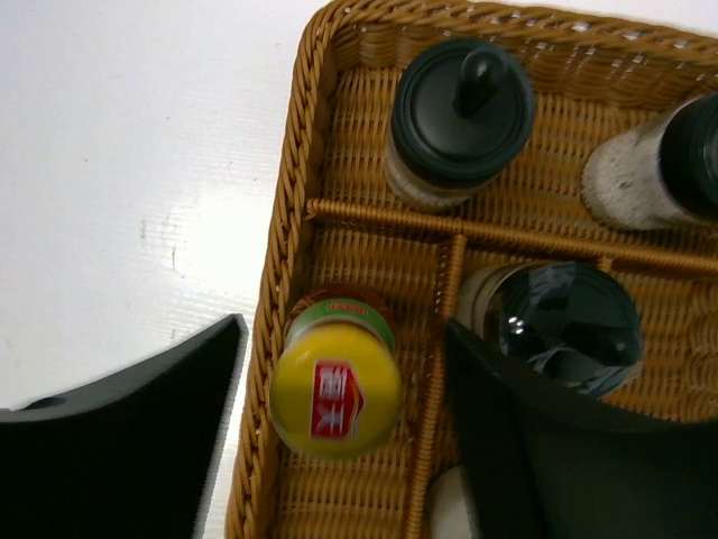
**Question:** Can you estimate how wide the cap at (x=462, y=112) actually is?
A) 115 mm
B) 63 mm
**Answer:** B

